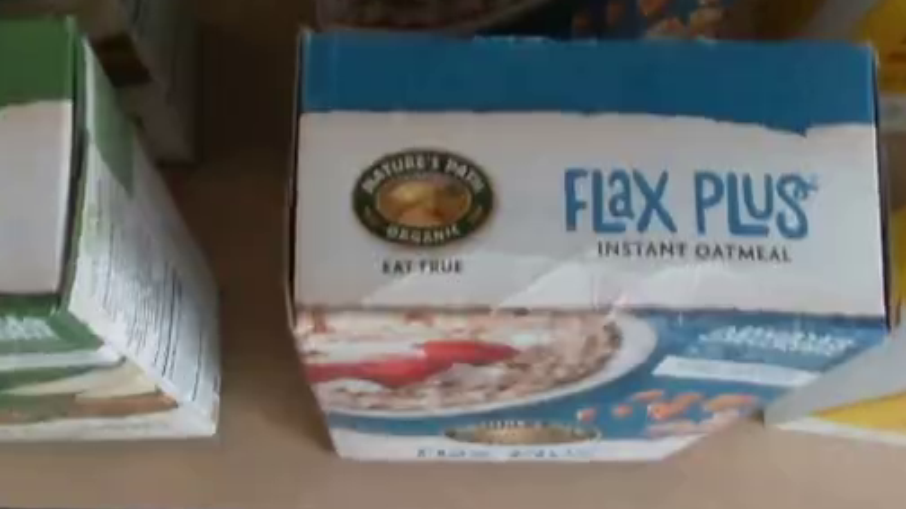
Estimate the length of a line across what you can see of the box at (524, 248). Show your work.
Physical size ≈ 12.0 cm
Opposite edges: (296, 243), (882, 257)
Size in the image = √((882 - 296)² + (257 - 243)²) = 586 px
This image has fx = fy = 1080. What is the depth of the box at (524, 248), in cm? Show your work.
Depth = focal length · physical size / size in the image = 1080 · 12.0 / 586 = 22.1 cm
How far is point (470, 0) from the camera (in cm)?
30.6
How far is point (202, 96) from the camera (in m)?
0.437
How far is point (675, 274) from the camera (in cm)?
22.1
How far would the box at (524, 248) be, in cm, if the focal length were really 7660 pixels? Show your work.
Depth = focal length · physical size / size in the image = 7660 · 12.0 / 586 = 156.9 cm
